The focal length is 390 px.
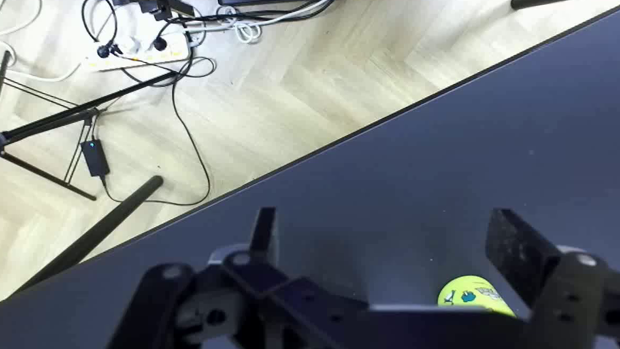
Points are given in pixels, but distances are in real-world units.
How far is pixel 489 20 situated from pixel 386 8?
12.55 inches

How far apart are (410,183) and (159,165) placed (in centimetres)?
104.5

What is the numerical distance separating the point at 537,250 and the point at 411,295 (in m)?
0.48

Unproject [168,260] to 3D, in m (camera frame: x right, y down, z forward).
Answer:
(-0.201, 0.122, 0.555)

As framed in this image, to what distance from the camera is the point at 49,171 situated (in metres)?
1.35

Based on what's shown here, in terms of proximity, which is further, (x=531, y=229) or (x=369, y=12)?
(x=369, y=12)

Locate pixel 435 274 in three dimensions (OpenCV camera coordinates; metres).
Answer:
(0.182, 0.145, 0.565)

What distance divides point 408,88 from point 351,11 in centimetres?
29.7

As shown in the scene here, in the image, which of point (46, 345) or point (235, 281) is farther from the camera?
point (46, 345)

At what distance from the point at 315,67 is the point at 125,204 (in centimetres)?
69.0

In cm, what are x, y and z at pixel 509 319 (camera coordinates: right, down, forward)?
(4.8, 3.5, 9.3)

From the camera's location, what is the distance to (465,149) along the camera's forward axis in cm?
50.5

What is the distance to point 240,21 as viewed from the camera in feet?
3.89

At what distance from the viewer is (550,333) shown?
0.08 metres

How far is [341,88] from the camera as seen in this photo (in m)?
1.26

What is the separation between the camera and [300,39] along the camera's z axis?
1213mm

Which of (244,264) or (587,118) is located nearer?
(244,264)

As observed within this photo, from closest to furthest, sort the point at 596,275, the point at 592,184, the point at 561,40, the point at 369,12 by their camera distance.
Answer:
the point at 596,275 < the point at 561,40 < the point at 592,184 < the point at 369,12

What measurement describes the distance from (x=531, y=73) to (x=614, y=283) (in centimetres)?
43.7

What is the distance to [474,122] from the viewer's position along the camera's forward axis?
0.49m

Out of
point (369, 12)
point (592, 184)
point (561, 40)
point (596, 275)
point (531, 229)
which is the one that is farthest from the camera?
point (369, 12)

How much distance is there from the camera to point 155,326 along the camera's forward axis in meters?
0.09

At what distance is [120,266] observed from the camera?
559mm
